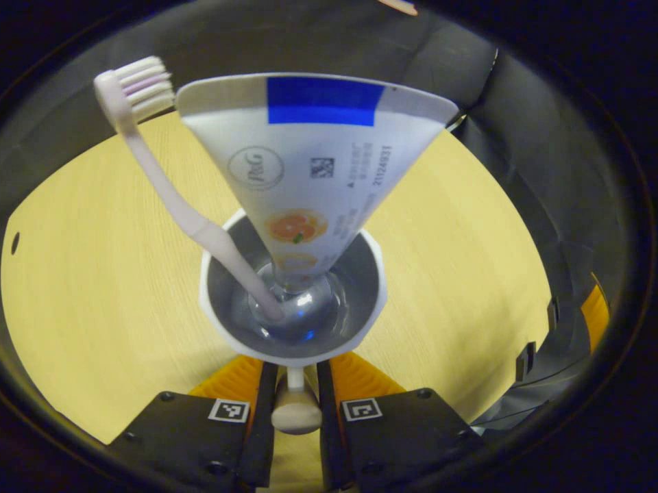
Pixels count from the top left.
I'd like the distance from the camera to the spot at (151, 344). [centimeters] No need to be exact. Just the number.
14
Tell me: the spot at (120, 200) or the spot at (197, 114), which is nearer the camera?
spot at (197, 114)
Which one is less deep in the scene, the spot at (309, 255) or the spot at (449, 383)?
spot at (309, 255)
Tell me the distance from the camera to the spot at (401, 295). [centimeters] No need to be exact. Just the number.
22
Camera distance of the spot at (480, 303), in centimeters? No need to be exact. Just the number.
25
Find the real distance, not the image one, between the spot at (480, 303) and the spot at (309, 255). [centimeters] No need to be exact. Just the number.
31
